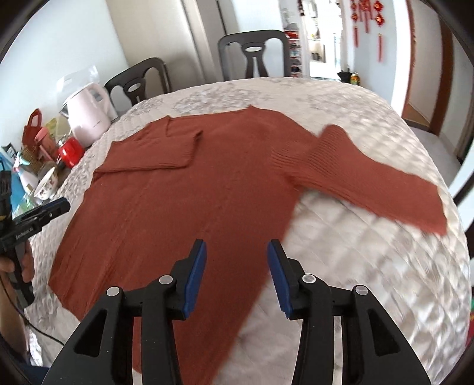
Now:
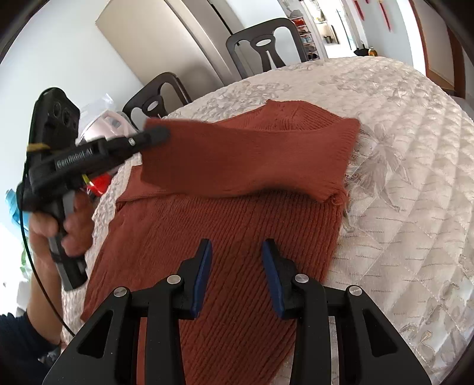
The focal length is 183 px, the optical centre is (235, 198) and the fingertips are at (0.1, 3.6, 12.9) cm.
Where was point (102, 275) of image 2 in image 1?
[76, 240]
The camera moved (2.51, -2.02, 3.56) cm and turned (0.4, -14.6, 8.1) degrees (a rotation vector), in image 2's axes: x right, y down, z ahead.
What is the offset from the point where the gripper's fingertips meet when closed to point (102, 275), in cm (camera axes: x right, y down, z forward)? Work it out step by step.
Same point in image 1: (76, 240)
Lens distortion: too large to triangulate
Depth ≈ 18.6 cm
Right of the camera ≈ -18.4 cm
Down from the camera ≈ 10.7 cm
From the fingertips = (right, down, depth) − fingertips = (-18.4, 10.7, 18.6) − (0.1, 3.6, 12.9) = (-18.5, 7.1, 5.7) cm
Between the fingers? no
